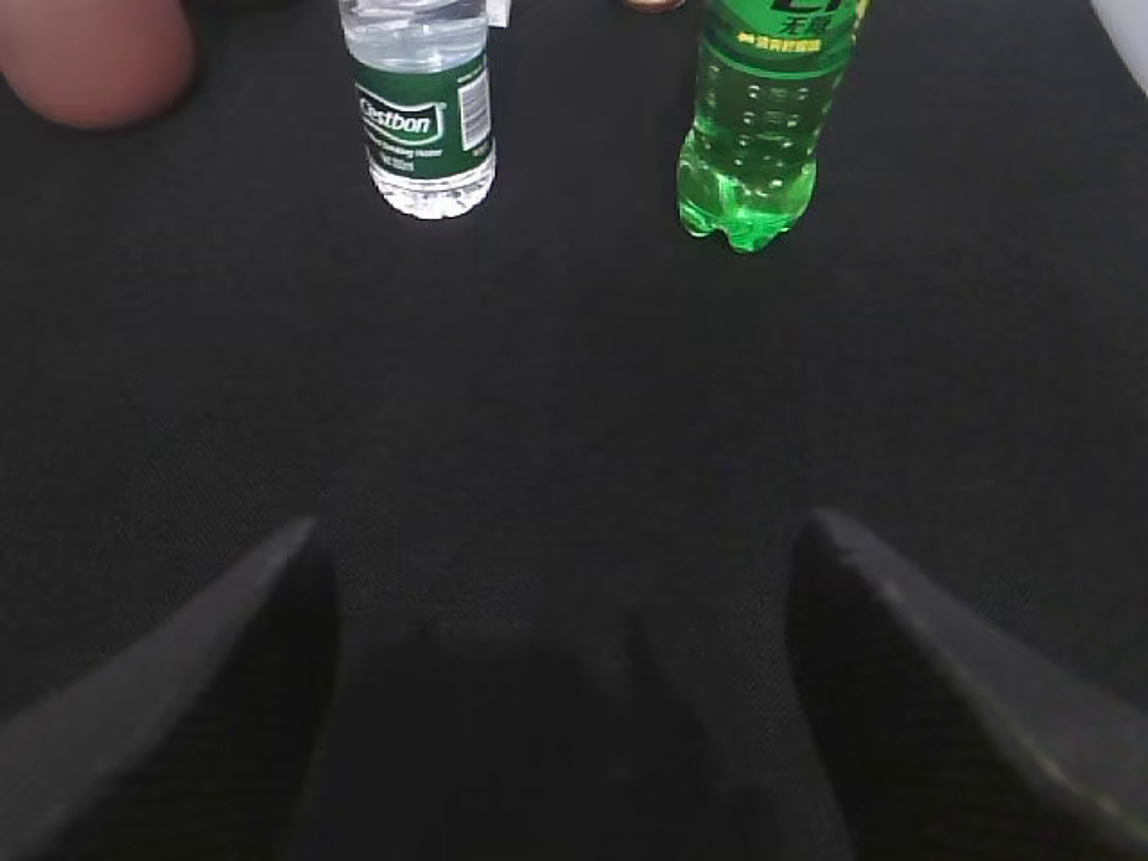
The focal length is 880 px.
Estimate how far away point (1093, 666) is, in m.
0.24
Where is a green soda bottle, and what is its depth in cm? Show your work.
Pixel: (768, 128)
Endpoints: (692, 106), (820, 129)
Apparent span = √((820 - 692)² + (129 - 106)²) = 130 px
True span ≈ 4.2 cm
Depth = focal length · true span / apparent span = 880 · 4.2 / 130 = 28.4 cm
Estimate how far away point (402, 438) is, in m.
0.28
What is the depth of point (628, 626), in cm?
24.1
